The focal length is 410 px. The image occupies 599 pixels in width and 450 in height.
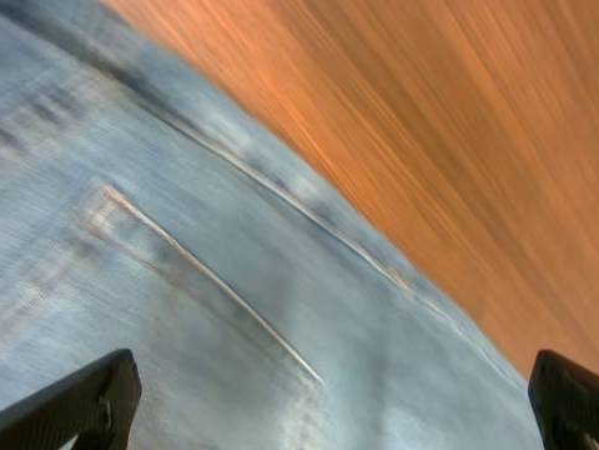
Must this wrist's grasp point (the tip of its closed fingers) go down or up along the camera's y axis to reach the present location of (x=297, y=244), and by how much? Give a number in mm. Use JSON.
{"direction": "up", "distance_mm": 25}

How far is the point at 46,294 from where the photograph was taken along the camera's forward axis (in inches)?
6.09

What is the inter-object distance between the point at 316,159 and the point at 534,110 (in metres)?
0.16

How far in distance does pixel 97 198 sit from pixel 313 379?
125 mm

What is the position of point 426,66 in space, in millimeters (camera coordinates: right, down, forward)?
(69, -86, 215)

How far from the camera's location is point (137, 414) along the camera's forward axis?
168 millimetres

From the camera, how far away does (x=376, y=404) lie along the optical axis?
0.701 ft

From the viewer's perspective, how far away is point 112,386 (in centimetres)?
8.9

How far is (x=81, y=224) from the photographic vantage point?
0.16 meters

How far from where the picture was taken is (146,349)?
0.17 metres

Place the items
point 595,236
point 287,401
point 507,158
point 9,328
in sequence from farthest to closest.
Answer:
1. point 595,236
2. point 507,158
3. point 287,401
4. point 9,328

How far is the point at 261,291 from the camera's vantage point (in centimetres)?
18.6

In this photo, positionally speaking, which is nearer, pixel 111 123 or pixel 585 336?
pixel 111 123

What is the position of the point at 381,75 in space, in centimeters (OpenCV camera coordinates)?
(4.2, -7.6, 20.5)

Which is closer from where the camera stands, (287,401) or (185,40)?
(185,40)

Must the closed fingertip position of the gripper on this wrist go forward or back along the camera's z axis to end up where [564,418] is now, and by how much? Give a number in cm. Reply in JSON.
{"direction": "back", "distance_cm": 1.8}

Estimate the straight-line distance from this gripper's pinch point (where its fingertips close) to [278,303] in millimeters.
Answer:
96

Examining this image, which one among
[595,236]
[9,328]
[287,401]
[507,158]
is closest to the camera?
[9,328]

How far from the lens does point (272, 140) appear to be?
184 millimetres

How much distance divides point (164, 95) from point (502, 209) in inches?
7.93

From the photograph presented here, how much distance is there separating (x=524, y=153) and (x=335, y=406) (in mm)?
194

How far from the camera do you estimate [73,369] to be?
0.522 ft

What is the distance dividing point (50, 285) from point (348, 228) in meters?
0.13

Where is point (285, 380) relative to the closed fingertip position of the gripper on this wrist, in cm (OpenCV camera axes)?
(-1.5, 4.0, 9.8)

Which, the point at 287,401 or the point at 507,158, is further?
the point at 507,158

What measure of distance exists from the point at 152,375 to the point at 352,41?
0.18 meters

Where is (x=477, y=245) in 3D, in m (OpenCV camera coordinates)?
(0.108, 0.012, 0.237)
